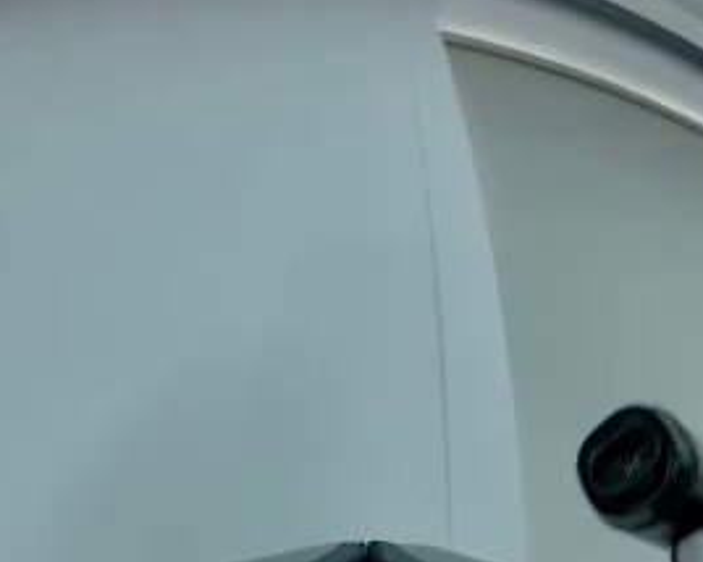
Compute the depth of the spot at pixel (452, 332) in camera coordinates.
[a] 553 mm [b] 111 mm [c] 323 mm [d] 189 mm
[a] 553 mm
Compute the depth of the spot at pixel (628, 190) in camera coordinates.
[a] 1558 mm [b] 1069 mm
[b] 1069 mm
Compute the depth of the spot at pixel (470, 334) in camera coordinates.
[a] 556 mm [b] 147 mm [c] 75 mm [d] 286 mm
[a] 556 mm
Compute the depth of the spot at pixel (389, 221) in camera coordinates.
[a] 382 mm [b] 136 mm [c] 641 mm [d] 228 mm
[c] 641 mm
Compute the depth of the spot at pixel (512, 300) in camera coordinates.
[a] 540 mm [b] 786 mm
[b] 786 mm
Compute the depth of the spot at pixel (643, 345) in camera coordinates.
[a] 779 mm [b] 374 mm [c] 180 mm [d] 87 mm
[a] 779 mm
